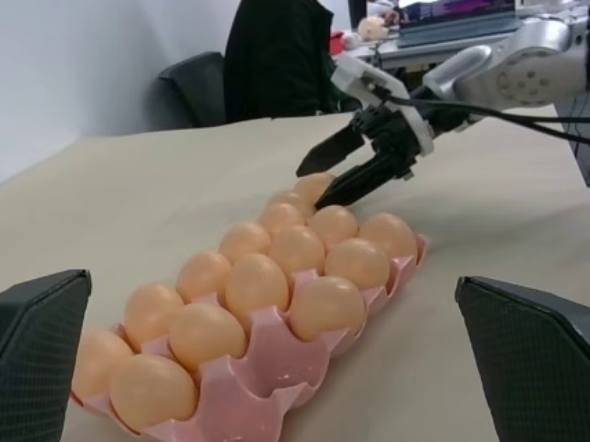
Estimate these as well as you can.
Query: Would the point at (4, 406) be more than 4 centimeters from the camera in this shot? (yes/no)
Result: Yes.
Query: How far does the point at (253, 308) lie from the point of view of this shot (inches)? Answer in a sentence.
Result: In camera coordinates, the point at (253, 308) has a depth of 11.4 inches.
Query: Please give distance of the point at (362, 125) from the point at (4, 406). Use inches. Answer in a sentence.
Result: The direct distance between the point at (362, 125) and the point at (4, 406) works out to 15.6 inches.
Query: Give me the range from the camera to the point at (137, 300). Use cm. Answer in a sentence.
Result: Seen from the camera, the point at (137, 300) lies at a depth of 30.3 centimeters.
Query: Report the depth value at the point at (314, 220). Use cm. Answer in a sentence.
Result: Looking through the camera, the point at (314, 220) is about 37.7 centimeters away.
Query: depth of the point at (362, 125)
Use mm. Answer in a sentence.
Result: The point at (362, 125) is at a depth of 436 millimeters.
